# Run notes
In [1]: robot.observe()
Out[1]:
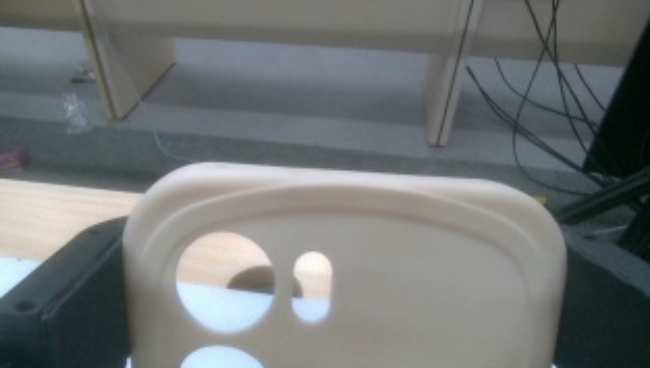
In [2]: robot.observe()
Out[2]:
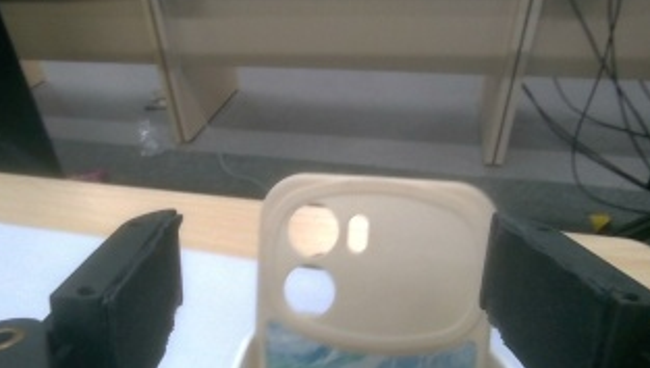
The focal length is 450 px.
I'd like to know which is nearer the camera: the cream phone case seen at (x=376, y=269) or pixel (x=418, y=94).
the cream phone case seen at (x=376, y=269)

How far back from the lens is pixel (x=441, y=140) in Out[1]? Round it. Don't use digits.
one hundred sixty-seven centimetres

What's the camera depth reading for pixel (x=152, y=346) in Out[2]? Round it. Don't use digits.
eight centimetres

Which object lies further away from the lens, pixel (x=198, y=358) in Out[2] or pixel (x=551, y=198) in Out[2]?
pixel (x=551, y=198) in Out[2]

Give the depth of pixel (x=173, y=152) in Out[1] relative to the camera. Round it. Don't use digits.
one hundred fifty-five centimetres

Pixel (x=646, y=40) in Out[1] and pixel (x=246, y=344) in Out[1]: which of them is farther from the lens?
pixel (x=646, y=40) in Out[1]

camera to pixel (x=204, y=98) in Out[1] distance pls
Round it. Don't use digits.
one hundred eighty-nine centimetres

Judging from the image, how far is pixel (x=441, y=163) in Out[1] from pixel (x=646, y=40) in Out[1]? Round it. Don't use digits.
sixty-nine centimetres

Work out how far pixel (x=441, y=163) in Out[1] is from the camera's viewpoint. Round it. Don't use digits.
one hundred sixty centimetres

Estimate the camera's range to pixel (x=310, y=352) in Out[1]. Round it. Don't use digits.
eight centimetres

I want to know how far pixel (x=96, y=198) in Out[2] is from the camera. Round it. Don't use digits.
forty-four centimetres

